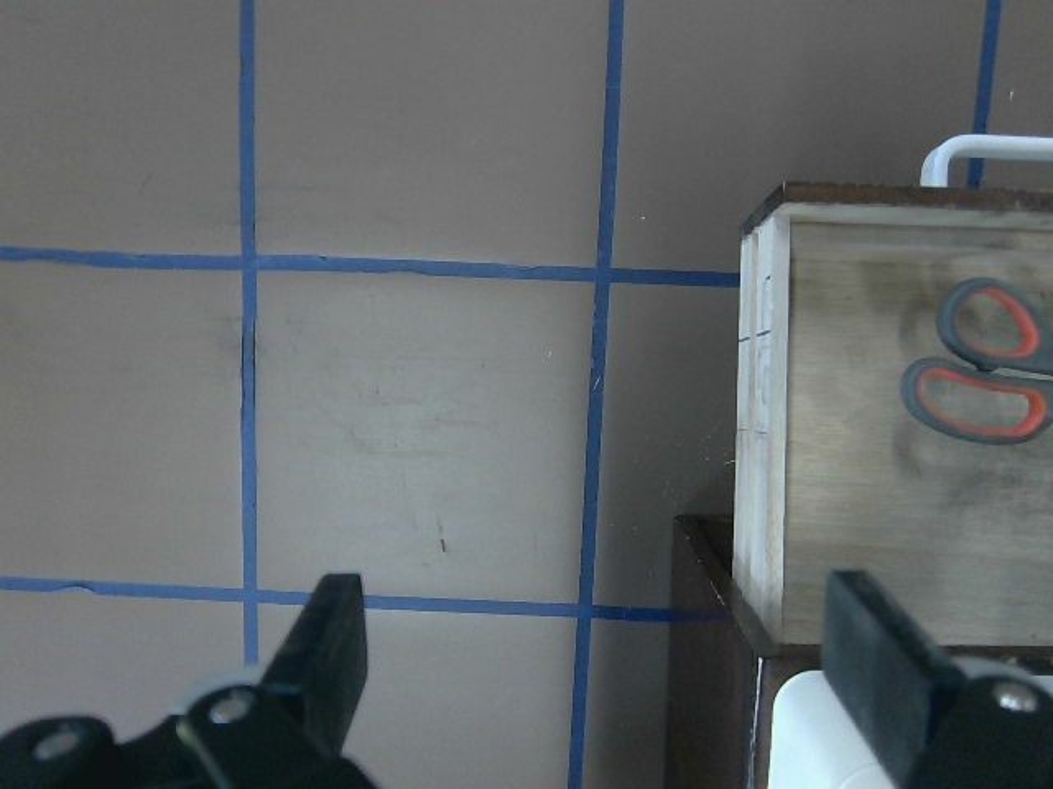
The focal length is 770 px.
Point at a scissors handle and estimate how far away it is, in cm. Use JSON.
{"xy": [927, 370], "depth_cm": 41.0}
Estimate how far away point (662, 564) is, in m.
0.541
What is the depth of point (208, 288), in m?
0.524
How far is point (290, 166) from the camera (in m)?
0.513
